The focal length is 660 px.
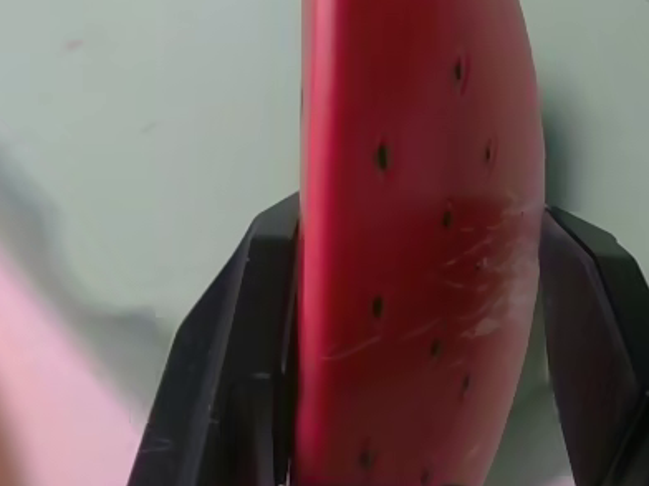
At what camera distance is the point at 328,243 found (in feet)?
0.26

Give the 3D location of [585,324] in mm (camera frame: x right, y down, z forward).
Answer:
(39, 12, 98)

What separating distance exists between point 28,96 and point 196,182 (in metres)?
0.06

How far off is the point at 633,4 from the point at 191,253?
0.13 meters

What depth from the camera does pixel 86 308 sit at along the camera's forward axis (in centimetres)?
19.9

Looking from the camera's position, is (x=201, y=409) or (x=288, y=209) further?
(x=288, y=209)

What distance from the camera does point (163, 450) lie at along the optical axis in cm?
7.6

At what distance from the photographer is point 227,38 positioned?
0.17 meters

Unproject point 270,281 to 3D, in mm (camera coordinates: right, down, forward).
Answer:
(-8, 5, 96)

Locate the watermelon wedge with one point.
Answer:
[418,187]

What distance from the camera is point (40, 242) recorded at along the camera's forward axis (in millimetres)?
202

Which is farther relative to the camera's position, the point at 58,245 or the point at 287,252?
the point at 58,245

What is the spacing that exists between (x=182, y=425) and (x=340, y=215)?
1.20 inches

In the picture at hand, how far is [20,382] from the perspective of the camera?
21.4 cm

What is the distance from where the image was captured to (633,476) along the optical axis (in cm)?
8.4

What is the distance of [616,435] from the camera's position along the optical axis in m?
0.08

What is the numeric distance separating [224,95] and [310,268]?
4.13 inches

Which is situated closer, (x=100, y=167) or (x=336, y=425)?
(x=336, y=425)
